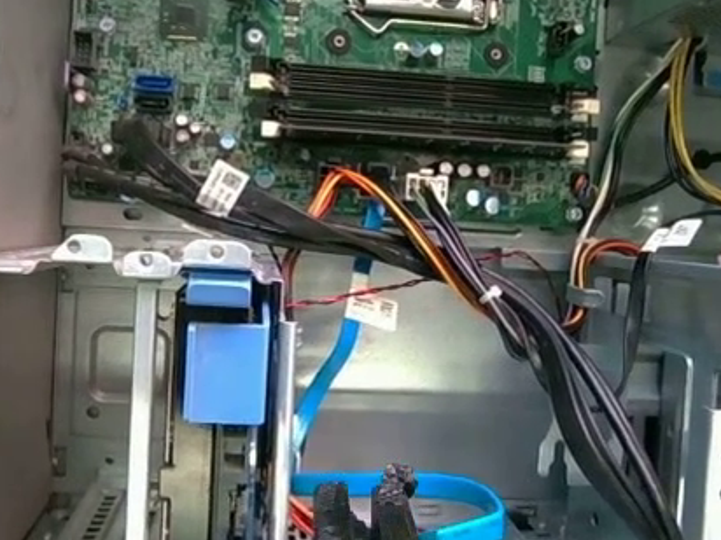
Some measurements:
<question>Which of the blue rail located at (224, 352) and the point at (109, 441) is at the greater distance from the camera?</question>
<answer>point at (109, 441)</answer>
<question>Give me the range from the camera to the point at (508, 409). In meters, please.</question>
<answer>0.361</answer>
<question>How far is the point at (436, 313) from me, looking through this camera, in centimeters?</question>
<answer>35.2</answer>
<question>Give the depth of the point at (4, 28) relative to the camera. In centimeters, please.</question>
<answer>22.4</answer>
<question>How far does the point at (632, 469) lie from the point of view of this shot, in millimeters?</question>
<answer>246</answer>
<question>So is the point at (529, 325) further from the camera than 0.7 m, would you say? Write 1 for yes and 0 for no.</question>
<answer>0</answer>
